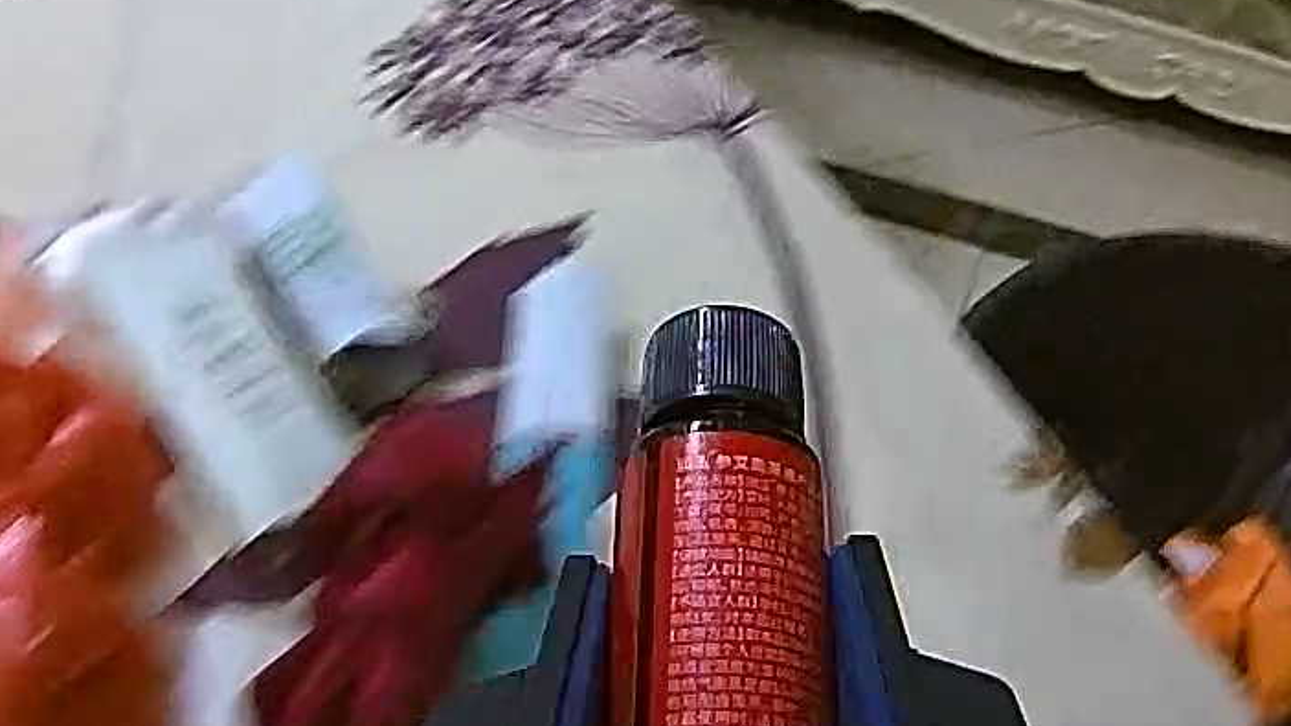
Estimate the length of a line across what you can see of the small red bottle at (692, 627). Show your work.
Real span ~ 2.2 cm
Opposite edges: (606, 630), (831, 624)
Apparent span = sqrt((831 - 606)**2 + (630 - 624)**2) = 225 px
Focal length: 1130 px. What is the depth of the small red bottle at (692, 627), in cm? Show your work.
Depth = focal length * real span / apparent span = 1130 * 2.2 / 225 = 11.0 cm
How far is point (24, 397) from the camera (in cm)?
16.5
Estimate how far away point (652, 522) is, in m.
0.115
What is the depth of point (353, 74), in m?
0.328
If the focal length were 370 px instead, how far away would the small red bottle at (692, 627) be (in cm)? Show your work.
Depth = focal length * real span / apparent span = 370 * 2.2 / 225 = 3.6 cm
